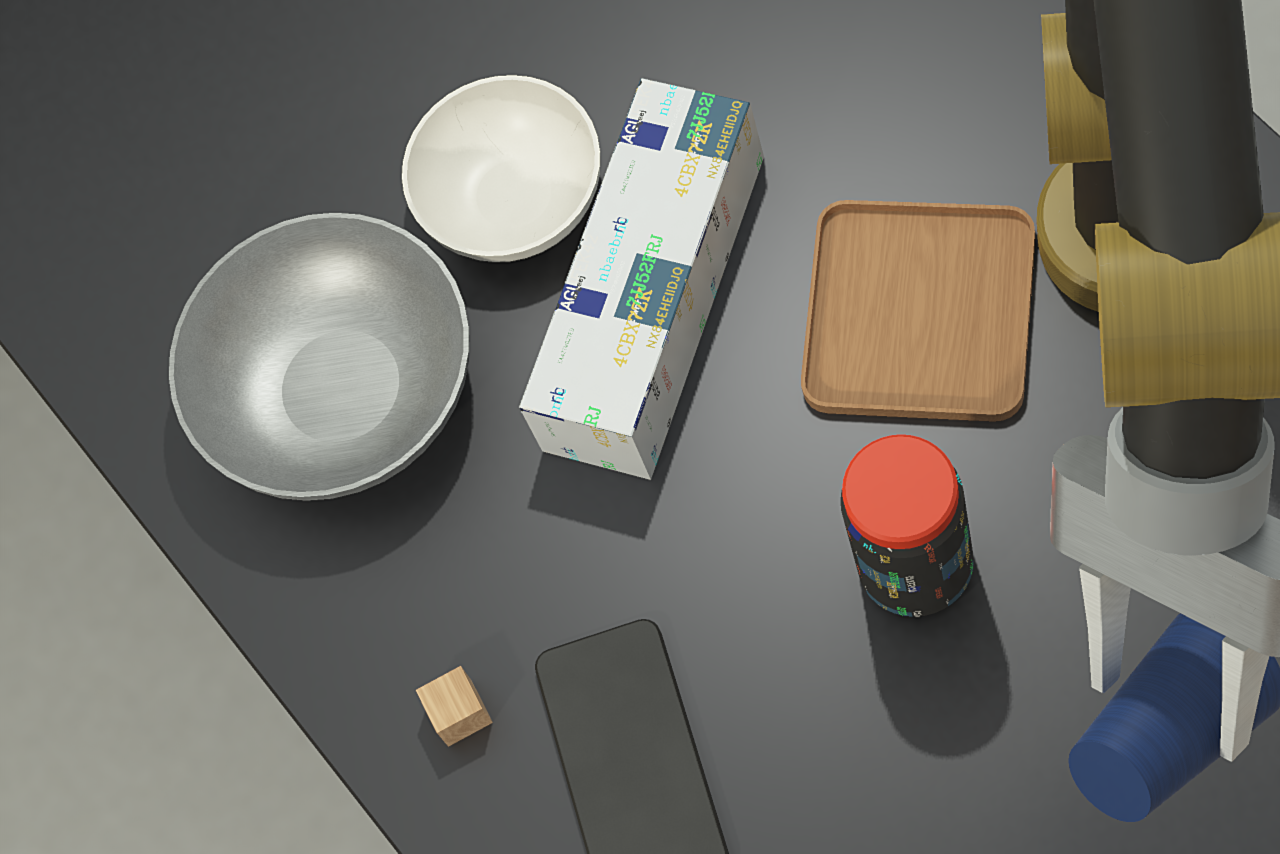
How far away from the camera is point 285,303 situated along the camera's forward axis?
5.565 ft

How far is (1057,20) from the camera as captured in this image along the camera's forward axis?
145.0 cm

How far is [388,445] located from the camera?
1656mm

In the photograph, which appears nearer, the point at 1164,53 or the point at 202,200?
the point at 1164,53

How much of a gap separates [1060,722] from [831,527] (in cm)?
17.4

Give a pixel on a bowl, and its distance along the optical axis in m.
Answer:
(320,356), 1.690 m

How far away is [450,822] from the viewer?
1.571 meters

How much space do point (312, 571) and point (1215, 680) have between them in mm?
563

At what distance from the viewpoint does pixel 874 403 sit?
162.1cm

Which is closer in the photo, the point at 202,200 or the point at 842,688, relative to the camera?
the point at 842,688

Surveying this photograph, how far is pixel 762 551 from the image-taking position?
160.1cm

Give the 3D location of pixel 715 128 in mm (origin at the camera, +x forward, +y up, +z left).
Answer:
(1629, 175, -44)

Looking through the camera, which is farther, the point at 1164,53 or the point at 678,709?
the point at 678,709

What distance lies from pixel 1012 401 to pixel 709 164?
224 millimetres

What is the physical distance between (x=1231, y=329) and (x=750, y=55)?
0.630 m

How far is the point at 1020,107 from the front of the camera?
1.681m

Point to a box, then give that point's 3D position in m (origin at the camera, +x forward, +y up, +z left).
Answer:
[644, 279], at (1.599, 0.085, -0.003)

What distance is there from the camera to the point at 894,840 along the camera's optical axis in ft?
5.008

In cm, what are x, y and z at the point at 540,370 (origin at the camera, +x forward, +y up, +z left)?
(158.8, 3.2, 5.7)
